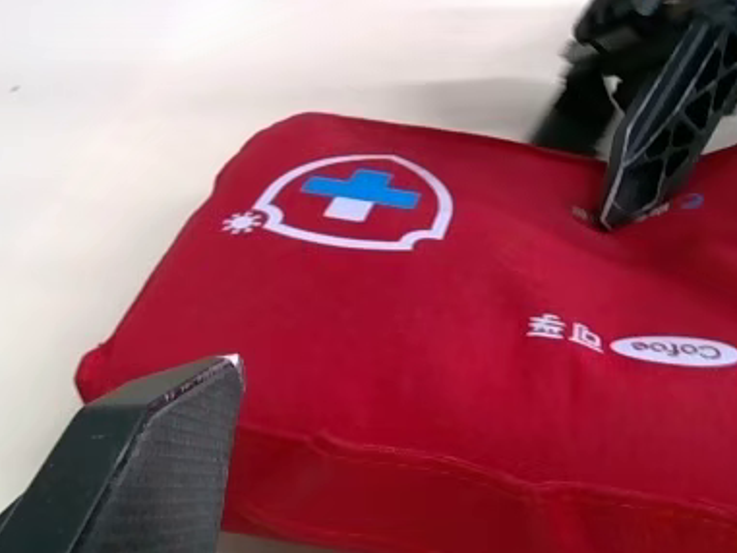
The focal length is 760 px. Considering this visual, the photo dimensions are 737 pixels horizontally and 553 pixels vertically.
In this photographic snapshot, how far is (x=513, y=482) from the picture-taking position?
5.61 inches

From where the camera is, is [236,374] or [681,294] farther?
[681,294]

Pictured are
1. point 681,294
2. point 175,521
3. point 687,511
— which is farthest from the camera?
point 681,294

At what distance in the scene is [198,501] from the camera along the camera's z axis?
0.086m

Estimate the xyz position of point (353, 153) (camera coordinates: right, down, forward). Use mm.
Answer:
(-4, -38, 238)

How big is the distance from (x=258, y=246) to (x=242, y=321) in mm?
28

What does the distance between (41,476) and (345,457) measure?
8.7 centimetres

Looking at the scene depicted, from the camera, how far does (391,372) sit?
161mm

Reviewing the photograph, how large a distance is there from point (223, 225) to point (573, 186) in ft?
0.359

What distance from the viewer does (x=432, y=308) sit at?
0.573ft

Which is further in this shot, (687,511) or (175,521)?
(687,511)

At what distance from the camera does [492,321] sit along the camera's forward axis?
171 millimetres

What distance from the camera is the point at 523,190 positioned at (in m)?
0.230

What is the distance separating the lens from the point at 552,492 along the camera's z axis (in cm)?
14.1

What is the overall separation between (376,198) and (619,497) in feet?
0.361

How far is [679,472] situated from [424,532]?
0.053m

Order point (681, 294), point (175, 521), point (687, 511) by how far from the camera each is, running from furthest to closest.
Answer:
point (681, 294) → point (687, 511) → point (175, 521)

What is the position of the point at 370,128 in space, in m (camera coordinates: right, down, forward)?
(0.001, -0.049, 0.254)

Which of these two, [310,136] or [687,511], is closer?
[687,511]

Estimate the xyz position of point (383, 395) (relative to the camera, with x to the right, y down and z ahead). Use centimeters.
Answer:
(0.3, 2.5, 15.7)

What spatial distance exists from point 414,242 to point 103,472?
0.447 ft

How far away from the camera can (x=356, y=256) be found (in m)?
0.193

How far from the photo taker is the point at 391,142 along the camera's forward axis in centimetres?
24.6
